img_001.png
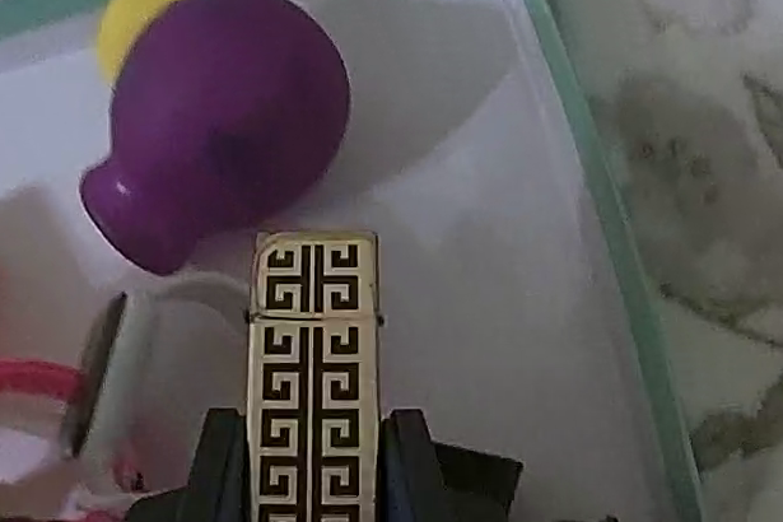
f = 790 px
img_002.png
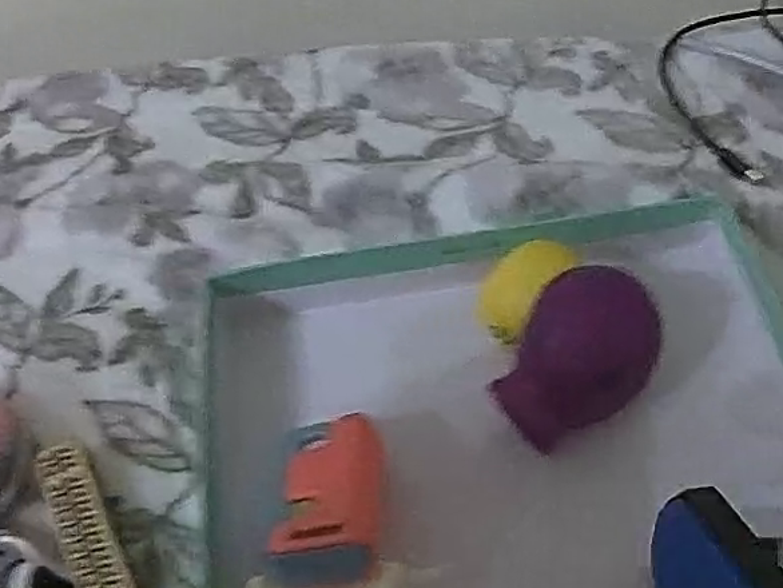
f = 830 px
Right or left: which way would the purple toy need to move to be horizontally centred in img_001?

Right.

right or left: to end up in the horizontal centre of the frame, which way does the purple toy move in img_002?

Left.

